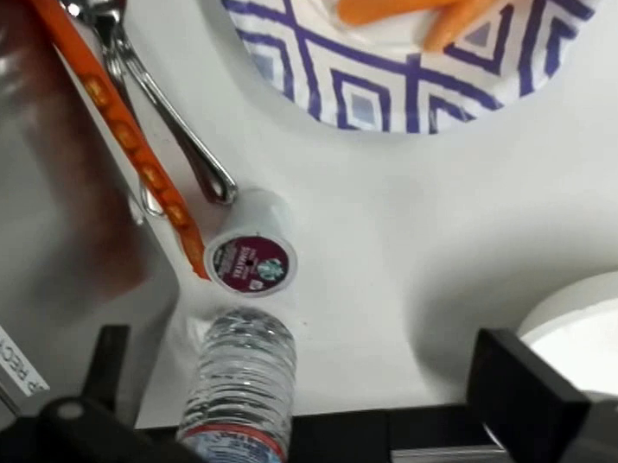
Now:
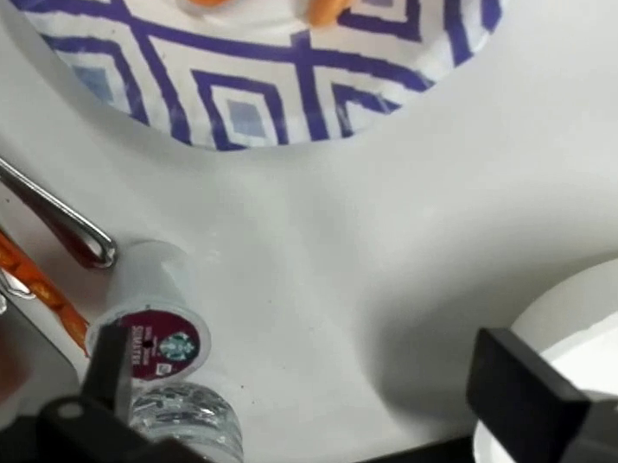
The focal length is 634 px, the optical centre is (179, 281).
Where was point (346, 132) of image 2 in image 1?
[432, 130]
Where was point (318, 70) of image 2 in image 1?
[422, 83]
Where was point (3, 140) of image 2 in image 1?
[176, 96]
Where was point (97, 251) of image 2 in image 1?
[219, 192]
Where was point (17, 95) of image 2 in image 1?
[196, 65]
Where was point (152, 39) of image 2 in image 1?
[308, 42]
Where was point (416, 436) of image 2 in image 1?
[437, 395]
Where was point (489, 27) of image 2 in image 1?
[549, 73]
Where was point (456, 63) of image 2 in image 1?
[521, 95]
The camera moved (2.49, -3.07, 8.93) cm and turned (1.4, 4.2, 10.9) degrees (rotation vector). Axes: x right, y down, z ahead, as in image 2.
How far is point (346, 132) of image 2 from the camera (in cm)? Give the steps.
Match in image 1: (432, 130)
Lens distortion: small
Without the rotation = (432, 130) rotated by (-1.4, -4.2, -10.9) degrees = (348, 110)
Disparity in y = 110 − 132 = -22 px
Pixels from centre = 110 − 281 = -171 px
Depth = (focal length × move down − pixels from centre × move ahead) / disparity = (634 × (-3.07) − (-171) × 8.93) / (-22) = (-1946.38 − (-1527.03)) / (-22) = -419.35 / (-22) = 19.1 cm
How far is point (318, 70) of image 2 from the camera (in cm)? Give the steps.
Match in image 1: (422, 83)
Lens distortion: small
Without the rotation = (422, 83) rotated by (-1.4, -4.2, -10.9) degrees = (330, 67)
Disparity in x = 330 − 318 = 12 px
Pixels from centre = 330 − 179 = 151 px
Depth = (focal length × move right − pixels from centre × move ahead) / disparity = (634 × 2.49 − 151 × 8.93) / 12 = (1578.66 − 1348.43) / 12 = 230.23 / 12 = 19.2 cm
